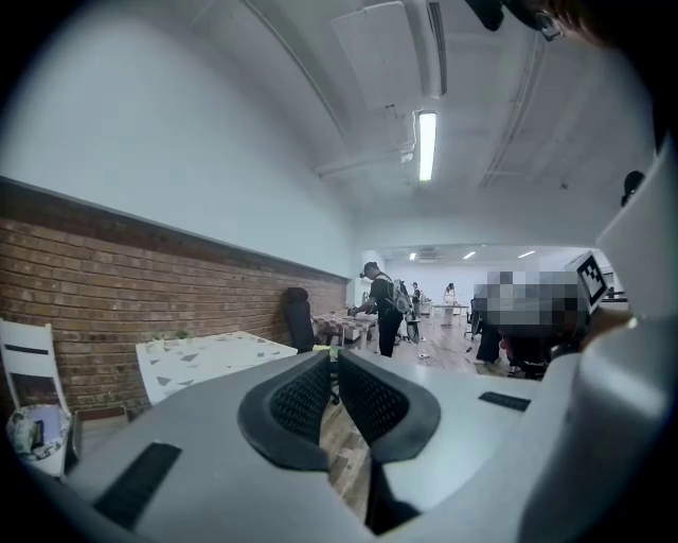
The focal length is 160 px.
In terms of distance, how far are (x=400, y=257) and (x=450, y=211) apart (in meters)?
2.666

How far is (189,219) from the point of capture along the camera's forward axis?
2.338ft

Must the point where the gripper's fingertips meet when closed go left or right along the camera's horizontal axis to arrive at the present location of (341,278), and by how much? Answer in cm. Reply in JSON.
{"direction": "right", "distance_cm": 12.9}

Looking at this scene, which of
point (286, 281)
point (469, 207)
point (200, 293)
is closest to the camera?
point (200, 293)

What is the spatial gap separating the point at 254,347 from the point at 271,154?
165.0 centimetres

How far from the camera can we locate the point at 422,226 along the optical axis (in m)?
2.928

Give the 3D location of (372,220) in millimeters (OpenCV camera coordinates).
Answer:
(832, -1160, 3375)

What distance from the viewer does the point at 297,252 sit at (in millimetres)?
1686

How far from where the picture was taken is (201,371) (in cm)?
48.8

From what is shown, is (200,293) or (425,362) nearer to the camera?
(200,293)

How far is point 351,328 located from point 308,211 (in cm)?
152.3

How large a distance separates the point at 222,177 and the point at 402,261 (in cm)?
548.6

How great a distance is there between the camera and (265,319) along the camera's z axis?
141.5cm

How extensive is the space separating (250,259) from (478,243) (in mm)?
3731

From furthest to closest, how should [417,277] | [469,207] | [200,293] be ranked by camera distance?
[417,277] > [469,207] > [200,293]

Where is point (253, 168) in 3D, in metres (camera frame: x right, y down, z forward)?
(-0.675, -0.873, 1.109)

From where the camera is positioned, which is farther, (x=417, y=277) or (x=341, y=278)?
(x=417, y=277)

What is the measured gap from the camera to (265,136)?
1.159 m

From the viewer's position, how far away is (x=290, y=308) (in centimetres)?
156.2

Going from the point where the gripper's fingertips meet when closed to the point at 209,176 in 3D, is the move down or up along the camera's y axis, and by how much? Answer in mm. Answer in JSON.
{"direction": "up", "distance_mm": 679}

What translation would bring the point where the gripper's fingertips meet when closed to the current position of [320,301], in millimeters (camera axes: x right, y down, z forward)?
(-223, 389, 2267)

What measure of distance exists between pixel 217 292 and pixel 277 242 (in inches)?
26.19

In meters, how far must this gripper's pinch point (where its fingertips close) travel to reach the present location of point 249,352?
0.930

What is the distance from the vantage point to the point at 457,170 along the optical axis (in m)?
2.110

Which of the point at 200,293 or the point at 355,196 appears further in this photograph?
the point at 355,196

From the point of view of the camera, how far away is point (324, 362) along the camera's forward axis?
0.097 metres

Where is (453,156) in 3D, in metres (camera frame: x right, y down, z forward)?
(1.892, -1.845, 1.845)
